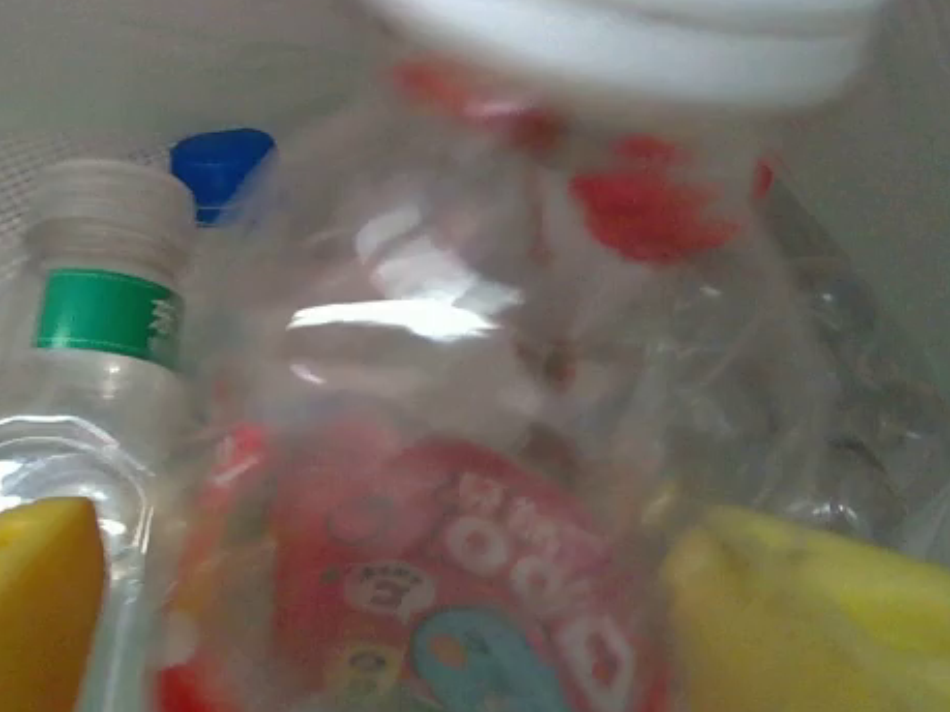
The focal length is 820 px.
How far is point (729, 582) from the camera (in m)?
0.078
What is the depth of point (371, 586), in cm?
9.5
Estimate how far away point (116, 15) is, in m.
0.181
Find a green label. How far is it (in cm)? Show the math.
Pixel: (94, 309)
Opposite edges: (45, 304), (178, 326)
Size in the image = sqrt((178 - 45)^2 + (326 - 304)^2) = 135 px
True size ≈ 3.1 cm
Depth = focal length * true size / size in the image = 820 * 3.1 / 135 = 18.8 cm
